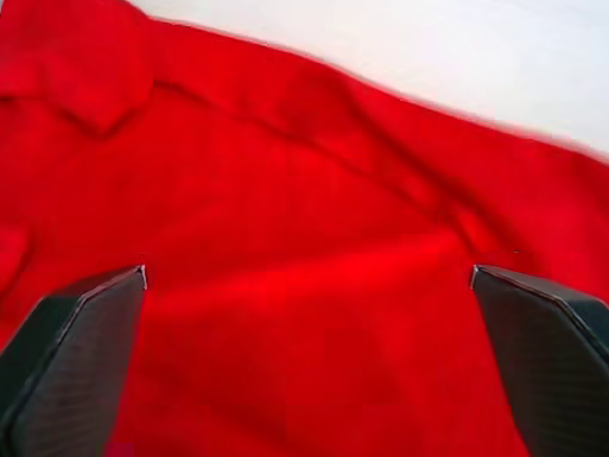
[request] Can you tell how far the spot at (211, 39) is from the camera?
[reply] 25.4 cm
[request] Distance of the spot at (73, 424) from the lens?
[reply] 6.5 cm
[request] how far is it the spot at (97, 108) to the spot at (535, 234)
[reply] 21.7 cm
[request] Which is closer: the spot at (473, 170), the spot at (97, 108)?
[reply] the spot at (473, 170)
[request] what depth is the spot at (512, 176) at
[reply] 18.9 cm
